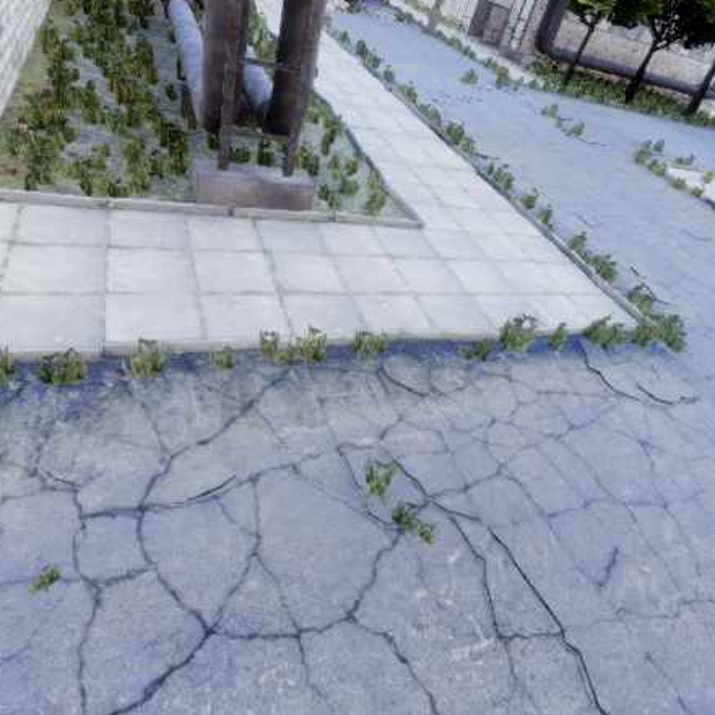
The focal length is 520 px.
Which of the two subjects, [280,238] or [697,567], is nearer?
[697,567]

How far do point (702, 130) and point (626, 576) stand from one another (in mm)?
32290

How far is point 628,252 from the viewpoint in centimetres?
1089

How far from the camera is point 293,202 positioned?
8286 mm

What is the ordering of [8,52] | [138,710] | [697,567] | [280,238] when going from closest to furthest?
[138,710]
[697,567]
[280,238]
[8,52]

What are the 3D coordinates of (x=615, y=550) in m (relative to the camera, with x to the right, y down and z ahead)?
(2.51, 1.85, 5.00)

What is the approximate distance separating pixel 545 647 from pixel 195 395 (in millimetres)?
3800

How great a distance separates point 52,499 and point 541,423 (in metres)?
4.92

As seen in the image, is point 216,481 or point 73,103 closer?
point 216,481

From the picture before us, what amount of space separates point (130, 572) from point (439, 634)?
233 cm

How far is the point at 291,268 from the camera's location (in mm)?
7308

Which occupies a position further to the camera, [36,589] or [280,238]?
[280,238]

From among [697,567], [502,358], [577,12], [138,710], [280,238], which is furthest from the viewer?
[577,12]

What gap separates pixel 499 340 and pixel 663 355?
3.00 meters

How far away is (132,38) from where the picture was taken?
14009 mm

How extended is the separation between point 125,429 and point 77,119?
730 centimetres

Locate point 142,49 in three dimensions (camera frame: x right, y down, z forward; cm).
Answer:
(-556, -803, 1345)

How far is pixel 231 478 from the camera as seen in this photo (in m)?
4.59

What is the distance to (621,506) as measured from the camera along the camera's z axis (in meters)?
5.43

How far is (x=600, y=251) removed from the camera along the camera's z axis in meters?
10.6

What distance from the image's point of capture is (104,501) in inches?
170

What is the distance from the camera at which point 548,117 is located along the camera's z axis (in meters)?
19.7

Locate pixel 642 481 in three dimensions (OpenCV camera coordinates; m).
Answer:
(3.24, 1.39, 5.77)
